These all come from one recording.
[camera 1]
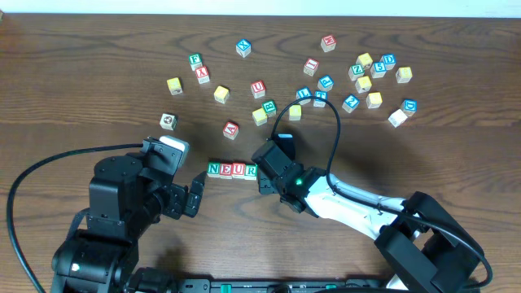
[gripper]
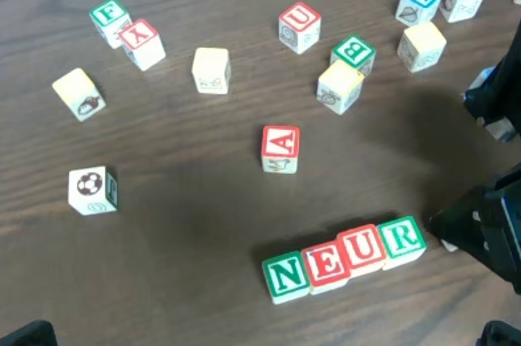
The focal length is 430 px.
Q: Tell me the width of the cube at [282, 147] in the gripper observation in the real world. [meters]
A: 0.031 metres.
